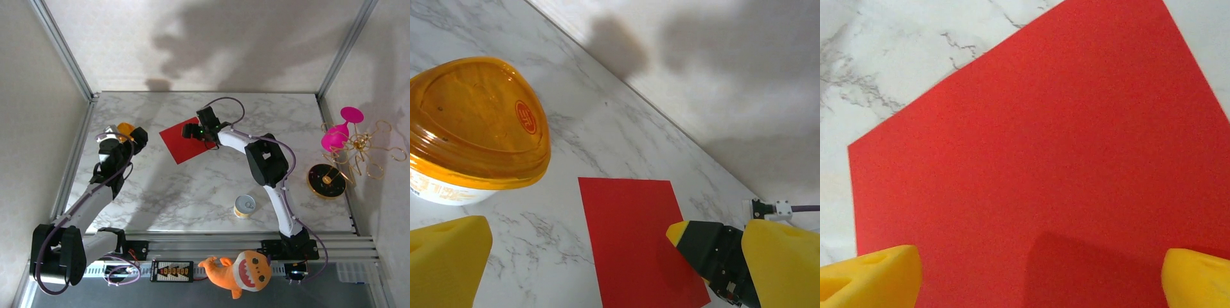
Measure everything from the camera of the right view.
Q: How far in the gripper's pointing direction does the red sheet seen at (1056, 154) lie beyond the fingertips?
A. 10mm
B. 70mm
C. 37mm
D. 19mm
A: C. 37mm
